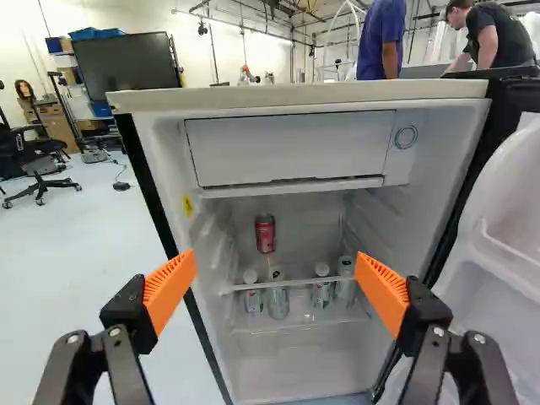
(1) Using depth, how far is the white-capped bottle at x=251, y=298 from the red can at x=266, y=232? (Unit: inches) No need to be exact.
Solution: 8
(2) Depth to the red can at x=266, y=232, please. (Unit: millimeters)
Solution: 546
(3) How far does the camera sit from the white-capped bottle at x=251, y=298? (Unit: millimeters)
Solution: 565
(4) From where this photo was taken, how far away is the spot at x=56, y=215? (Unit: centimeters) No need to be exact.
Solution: 173
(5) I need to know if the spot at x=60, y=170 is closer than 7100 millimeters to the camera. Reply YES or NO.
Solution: YES
